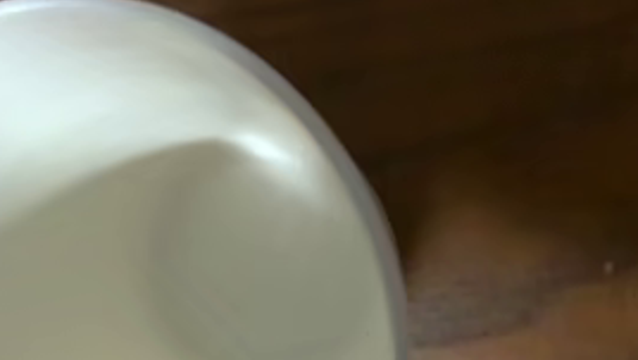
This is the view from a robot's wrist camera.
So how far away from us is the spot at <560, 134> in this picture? about 151 millimeters
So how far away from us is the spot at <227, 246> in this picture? about 159 millimeters
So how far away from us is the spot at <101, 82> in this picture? about 109 millimeters
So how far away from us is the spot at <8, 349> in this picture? about 120 millimeters
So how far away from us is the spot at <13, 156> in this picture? about 115 millimeters
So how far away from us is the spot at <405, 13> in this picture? about 156 millimeters
